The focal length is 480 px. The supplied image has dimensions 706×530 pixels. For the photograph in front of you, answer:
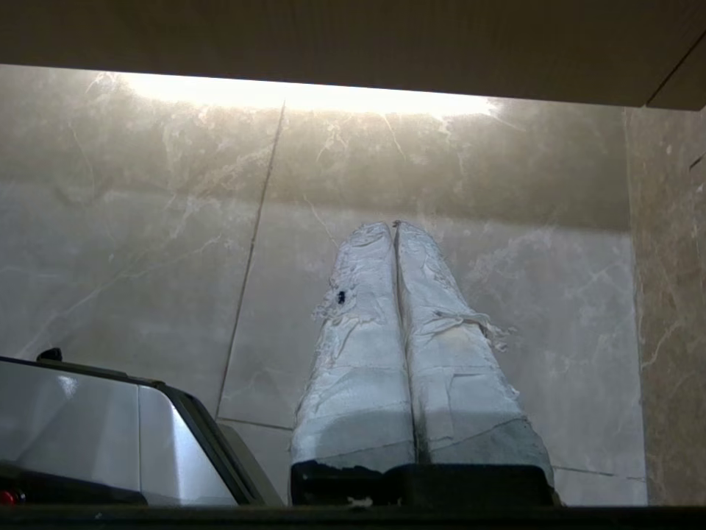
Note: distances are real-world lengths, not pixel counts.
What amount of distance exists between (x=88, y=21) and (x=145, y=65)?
75 millimetres

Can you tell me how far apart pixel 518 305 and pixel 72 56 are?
0.659m

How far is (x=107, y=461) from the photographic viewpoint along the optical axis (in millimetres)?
410

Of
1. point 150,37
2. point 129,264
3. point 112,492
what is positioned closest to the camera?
point 112,492

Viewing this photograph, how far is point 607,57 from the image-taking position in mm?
483

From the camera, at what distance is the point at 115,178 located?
2.561 ft

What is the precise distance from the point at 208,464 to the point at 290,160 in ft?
1.622

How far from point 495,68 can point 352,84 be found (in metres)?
0.163

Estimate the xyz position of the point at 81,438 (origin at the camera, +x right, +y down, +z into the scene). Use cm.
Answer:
(-23.9, 15.2, 41.4)

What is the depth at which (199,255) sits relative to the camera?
0.722 m

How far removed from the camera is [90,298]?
71.0 centimetres

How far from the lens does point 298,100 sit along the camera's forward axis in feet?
2.646

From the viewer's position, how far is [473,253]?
0.694m

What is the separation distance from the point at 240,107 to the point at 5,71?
467 millimetres

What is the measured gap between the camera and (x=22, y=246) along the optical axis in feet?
2.456

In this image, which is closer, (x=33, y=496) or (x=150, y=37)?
(x=33, y=496)

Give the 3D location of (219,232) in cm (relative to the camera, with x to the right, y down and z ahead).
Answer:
(-20.7, -5.0, 73.3)

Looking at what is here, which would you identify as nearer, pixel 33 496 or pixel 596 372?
pixel 33 496

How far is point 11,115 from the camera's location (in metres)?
0.840

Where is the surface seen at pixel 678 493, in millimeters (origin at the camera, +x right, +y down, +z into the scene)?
(362, 254, 527)

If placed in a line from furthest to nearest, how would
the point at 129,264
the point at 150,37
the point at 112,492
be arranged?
the point at 129,264, the point at 150,37, the point at 112,492

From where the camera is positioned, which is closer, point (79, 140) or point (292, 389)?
point (292, 389)

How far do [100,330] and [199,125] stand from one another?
36.6cm
